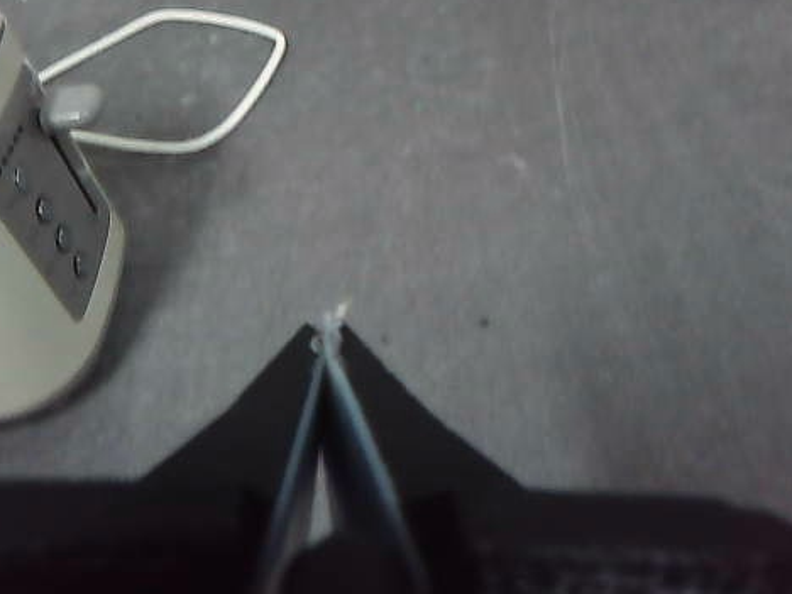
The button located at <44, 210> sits 365mm from the camera.
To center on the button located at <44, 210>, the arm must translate left.
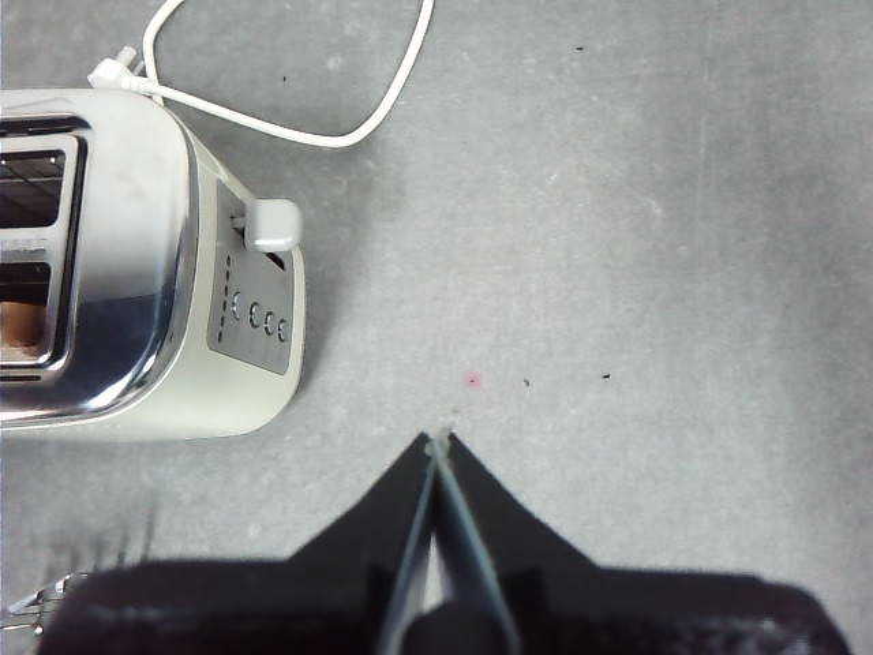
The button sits 305mm from the camera.
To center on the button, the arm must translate left.
